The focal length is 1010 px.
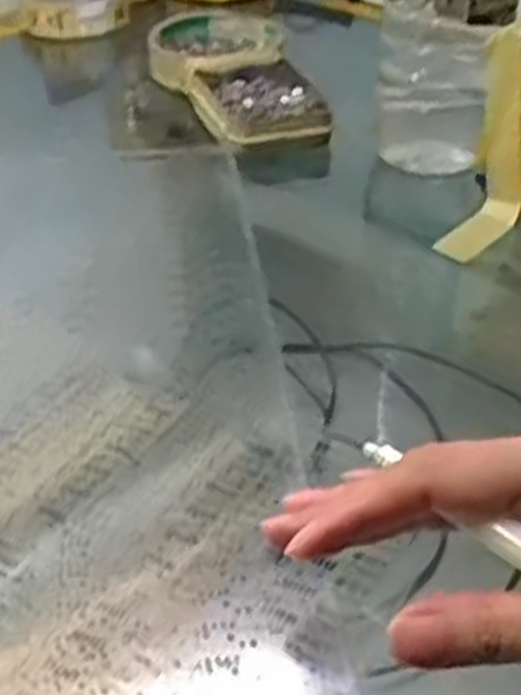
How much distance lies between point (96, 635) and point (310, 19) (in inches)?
25.95

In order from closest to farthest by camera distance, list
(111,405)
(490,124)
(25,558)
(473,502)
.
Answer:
1. (473,502)
2. (25,558)
3. (111,405)
4. (490,124)

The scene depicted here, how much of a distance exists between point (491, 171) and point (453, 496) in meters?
0.279

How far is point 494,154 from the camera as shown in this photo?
1.672ft

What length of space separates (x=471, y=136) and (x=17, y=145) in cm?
37.2

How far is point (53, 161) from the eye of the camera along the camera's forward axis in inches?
31.88

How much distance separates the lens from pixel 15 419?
0.374 meters

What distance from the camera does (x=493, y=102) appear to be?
1.644 feet

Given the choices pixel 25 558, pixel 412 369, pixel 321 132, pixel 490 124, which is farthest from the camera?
pixel 412 369

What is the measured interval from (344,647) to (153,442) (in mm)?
112

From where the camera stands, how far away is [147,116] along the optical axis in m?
0.857

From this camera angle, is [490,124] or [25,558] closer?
[25,558]

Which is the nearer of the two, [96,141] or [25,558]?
[25,558]

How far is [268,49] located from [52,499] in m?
0.413

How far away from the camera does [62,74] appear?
0.779 m

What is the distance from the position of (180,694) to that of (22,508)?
0.315 feet

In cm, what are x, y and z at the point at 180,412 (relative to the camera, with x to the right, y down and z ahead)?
(-3.0, 2.4, 37.7)

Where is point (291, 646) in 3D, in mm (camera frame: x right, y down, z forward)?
(9, 86, 286)

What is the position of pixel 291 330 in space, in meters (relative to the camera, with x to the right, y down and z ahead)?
(0.020, -0.011, 0.687)

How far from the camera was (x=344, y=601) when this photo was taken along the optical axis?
303 millimetres

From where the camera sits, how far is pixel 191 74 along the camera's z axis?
2.080 ft

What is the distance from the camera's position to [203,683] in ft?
0.900

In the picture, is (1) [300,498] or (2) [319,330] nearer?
(1) [300,498]
